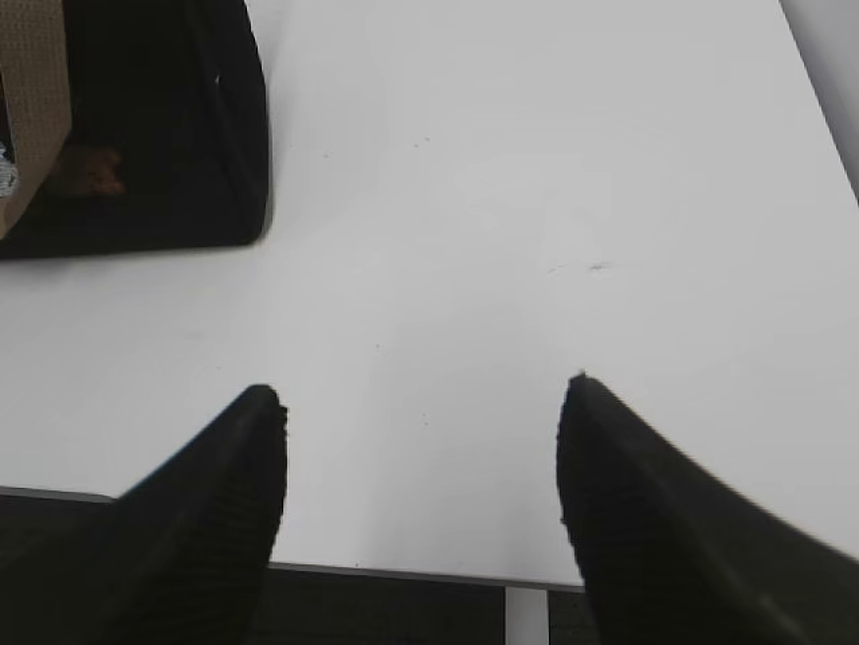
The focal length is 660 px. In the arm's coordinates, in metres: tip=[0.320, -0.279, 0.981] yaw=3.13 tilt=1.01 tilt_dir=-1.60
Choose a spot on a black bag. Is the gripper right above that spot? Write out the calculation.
Black bag: at (160, 135)
Spot straight below the gripper: (405, 611)
Error right in the picture ≈ -0.125 m
Error up in the picture ≈ 0.208 m
Picture right, in the arm's axes = (cos(yaw), sin(yaw)) = (cos(3.13), sin(3.13)) = (-1.000, 0.012)
Picture up, in the arm's axes = (-sin(yaw), cos(yaw)) = (-0.012, -1.000)
Move = error right × picture right + error up × picture up = -0.125 × (-1.000, 0.012) + 0.208 × (-0.012, -1.000) = (0.123, -0.209) m
New position = tip + move = (0.320, -0.279) + (0.123, -0.209) = (0.443, -0.488) m
Distance to move = √(0.123² + (-0.209)²) = 0.243 m
Lined up (within 0.02 m)? 0.243 ≥ 0.02, so no
